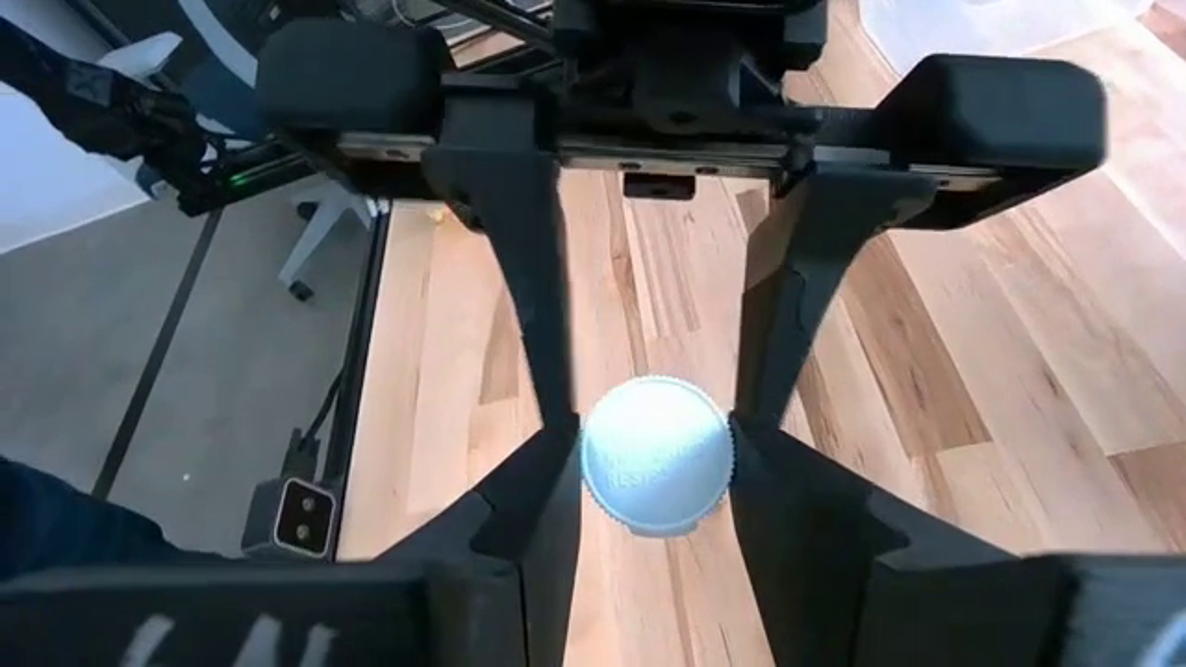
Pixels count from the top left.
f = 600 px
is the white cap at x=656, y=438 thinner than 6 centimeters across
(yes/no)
Yes.

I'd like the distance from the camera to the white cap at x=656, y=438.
Close to 100 millimeters.

